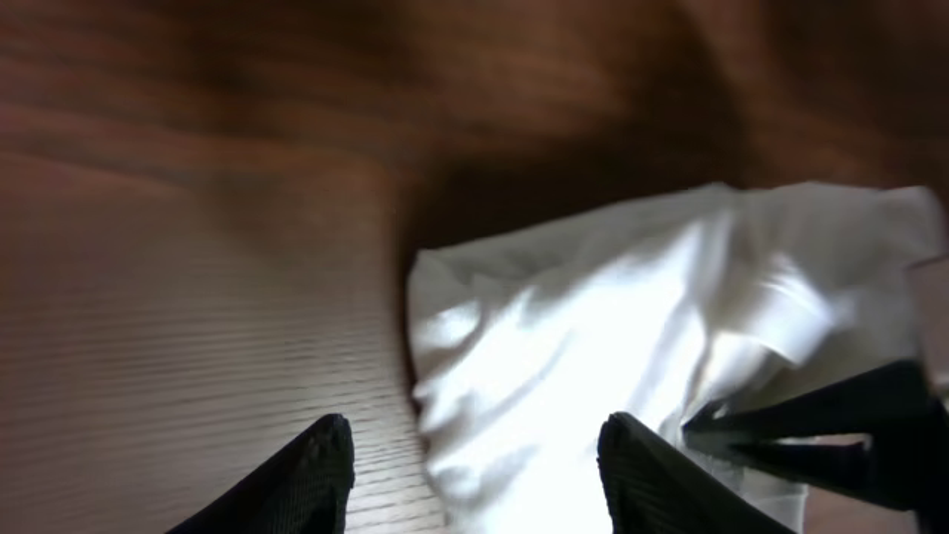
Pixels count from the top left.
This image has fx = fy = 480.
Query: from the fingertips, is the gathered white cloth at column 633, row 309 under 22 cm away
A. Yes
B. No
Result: A
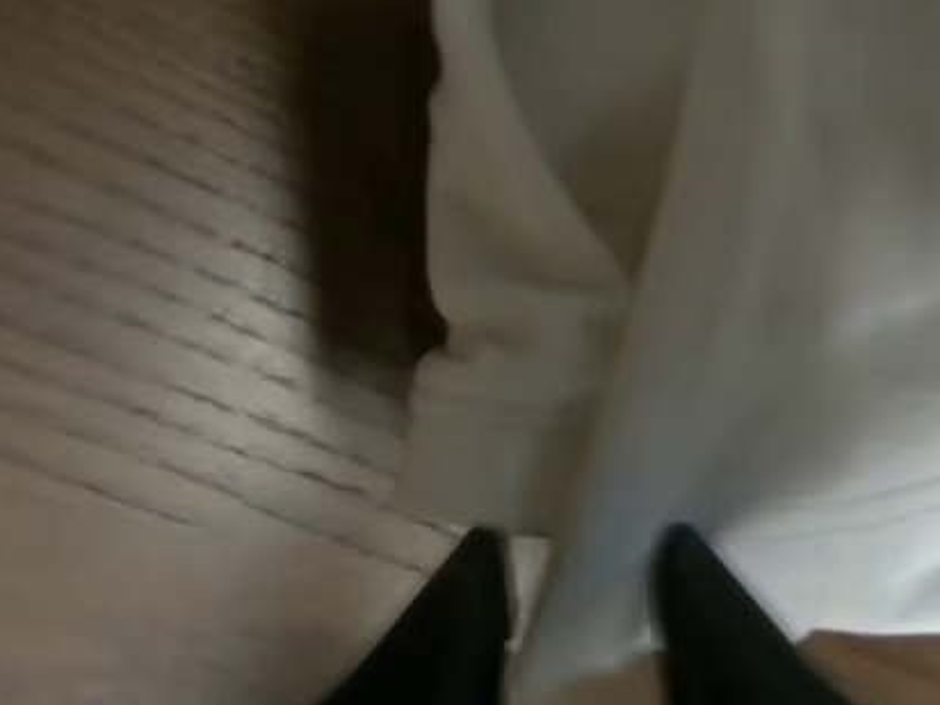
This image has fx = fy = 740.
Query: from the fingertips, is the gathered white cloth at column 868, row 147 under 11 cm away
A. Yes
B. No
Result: A
